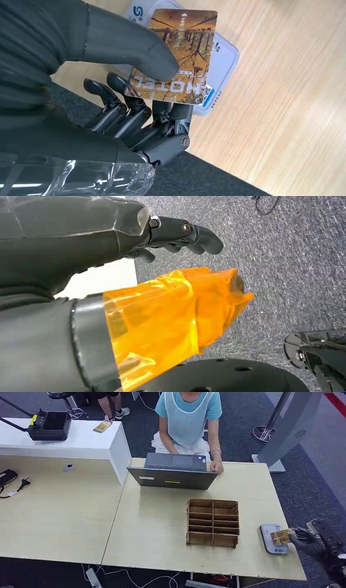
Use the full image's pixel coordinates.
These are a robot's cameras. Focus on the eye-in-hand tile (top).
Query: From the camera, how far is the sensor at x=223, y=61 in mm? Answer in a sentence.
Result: It's roughly 190 millimeters from the lens.
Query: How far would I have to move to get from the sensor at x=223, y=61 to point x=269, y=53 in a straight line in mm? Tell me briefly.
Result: Close to 91 millimeters.
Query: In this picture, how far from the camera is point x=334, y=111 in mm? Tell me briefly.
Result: Roughly 275 millimeters.
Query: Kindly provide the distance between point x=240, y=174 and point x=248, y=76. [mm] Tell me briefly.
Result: Estimated: 138 millimeters.
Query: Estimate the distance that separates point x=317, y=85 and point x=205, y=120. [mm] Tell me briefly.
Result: Roughly 183 millimeters in a straight line.
